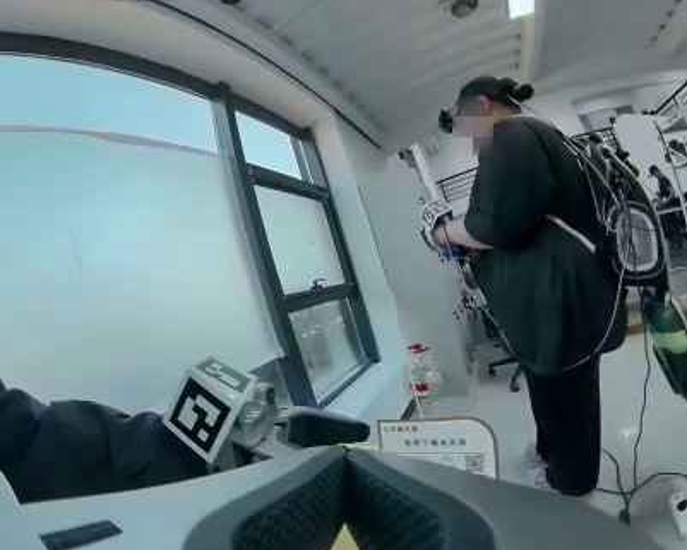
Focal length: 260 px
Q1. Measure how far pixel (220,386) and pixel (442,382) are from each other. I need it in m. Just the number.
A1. 1.89

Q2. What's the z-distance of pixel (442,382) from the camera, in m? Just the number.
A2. 1.74

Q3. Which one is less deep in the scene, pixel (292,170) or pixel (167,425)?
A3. pixel (167,425)

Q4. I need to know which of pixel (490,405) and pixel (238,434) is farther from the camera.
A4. pixel (490,405)

